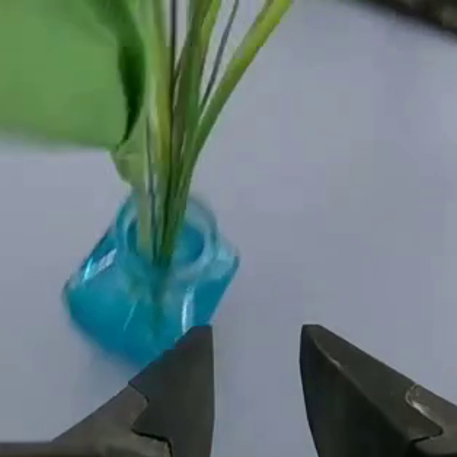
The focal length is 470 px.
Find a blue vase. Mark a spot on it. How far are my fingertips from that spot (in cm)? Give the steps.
Where the fingertips would meet: at (258, 349), depth ≈ 11.0 cm
Blue vase: at (137, 300), depth ≈ 20.6 cm
Ahead = object depth - fingertip depth = 20.6 - 11.0 = 9.6 cm
Right of the fingertips ≈ -4.4 cm
Down from the fingertips ≈ -0.4 cm
Total distance = sqrt(ahead^2 + right^2 + down^2) = sqrt(9.6^2 + (-4.4)^2 + (-0.4)^2) = 10.6 cm
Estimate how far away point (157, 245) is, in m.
0.190
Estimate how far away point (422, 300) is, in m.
0.371
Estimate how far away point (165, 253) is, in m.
0.191
